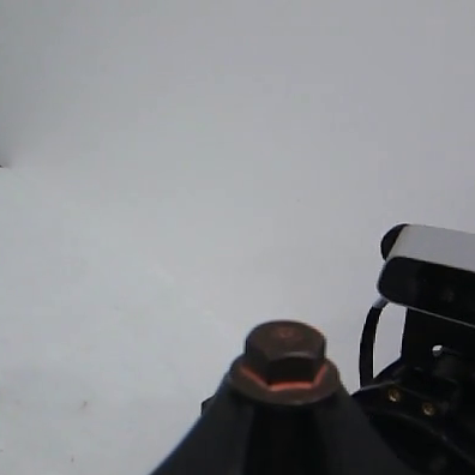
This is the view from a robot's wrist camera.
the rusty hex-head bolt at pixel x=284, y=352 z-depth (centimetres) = 10.1
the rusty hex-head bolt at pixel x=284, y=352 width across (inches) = 0.6
